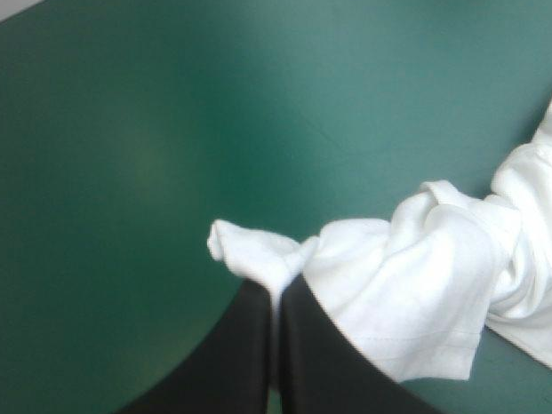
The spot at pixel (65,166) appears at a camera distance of forty-seven centimetres.
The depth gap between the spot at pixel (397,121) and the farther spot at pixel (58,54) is eleven centimetres.
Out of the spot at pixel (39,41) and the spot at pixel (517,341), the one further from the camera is the spot at pixel (39,41).
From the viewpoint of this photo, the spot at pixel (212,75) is forty-five centimetres away.
